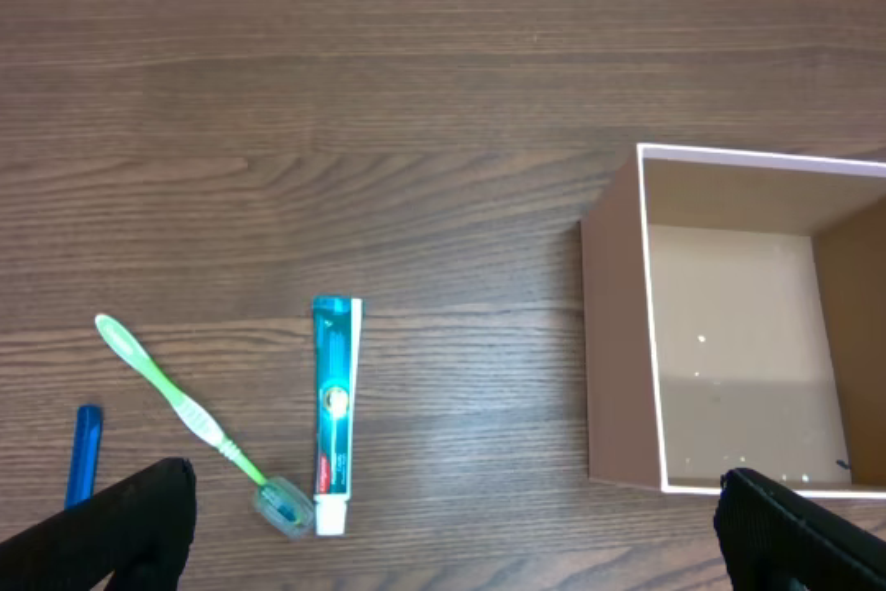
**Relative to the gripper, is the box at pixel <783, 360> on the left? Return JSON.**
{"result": false}

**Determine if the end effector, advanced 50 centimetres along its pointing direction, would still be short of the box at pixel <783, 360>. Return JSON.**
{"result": false}

